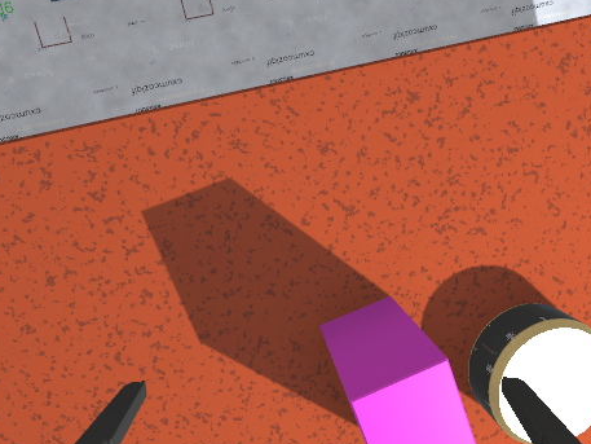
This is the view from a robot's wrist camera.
(1) What distance is the box at (406, 409) from the camera at?
A: 112 cm
B: 64 cm
C: 21 cm
D: 37 cm
Solution: C
(2) Which one is closer to the lens, the can at (545, 364) or pixel (190, 13), in this image?
A: the can at (545, 364)
B: pixel (190, 13)
Solution: A
(3) Checking: how far is pixel (207, 322) from my camera right now?
A: 14 cm
B: 28 cm
C: 7 cm
Solution: B
(4) From this vantage point, how far off is pixel (336, 146)?
A: 27 cm
B: 13 cm
C: 6 cm
D: 3 cm
Solution: A
(5) What's the z-distance of pixel (97, 343) from the camera?
A: 28 cm
B: 45 cm
Solution: A
(6) Tell me whether pixel (492, 238) is closer to the camera than pixel (255, 14).
A: No
B: Yes
Solution: B
